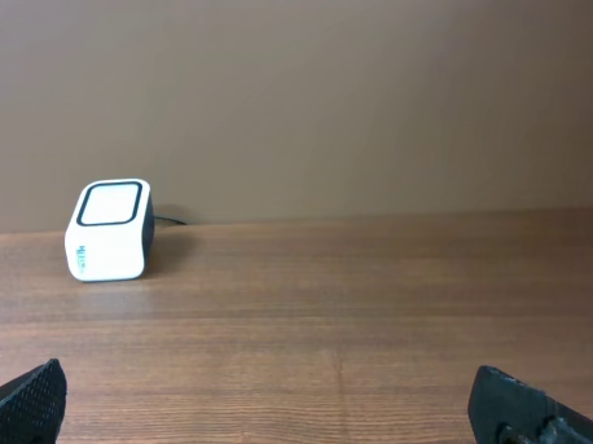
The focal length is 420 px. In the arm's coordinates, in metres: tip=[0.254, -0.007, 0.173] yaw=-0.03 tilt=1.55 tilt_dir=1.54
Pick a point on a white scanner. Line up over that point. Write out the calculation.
White scanner: at (110, 231)
Going straight down, the gripper lands: below the picture
Offset right in the picture ≈ -0.188 m
Offset up in the picture ≈ 0.362 m
Picture right, in the arm's axes = (cos(yaw), sin(yaw)) = (cos(-0.03), sin(-0.03)) = (1.000, -0.030)
Picture up, in the arm's axes = (-sin(yaw), cos(yaw)) = (0.030, 1.000)
Move = offset right × picture right + offset up × picture up = -0.188 × (1.000, -0.030) + 0.362 × (0.030, 1.000) = (-0.177, 0.368) m
Target = tip + move = (0.254, -0.007) + (-0.177, 0.368) = (0.077, 0.361) m
Distance to move = √((-0.177)² + 0.368²) = 0.408 m
Lined up before moving (within 0.02 m)? 0.408 ≥ 0.02, so no
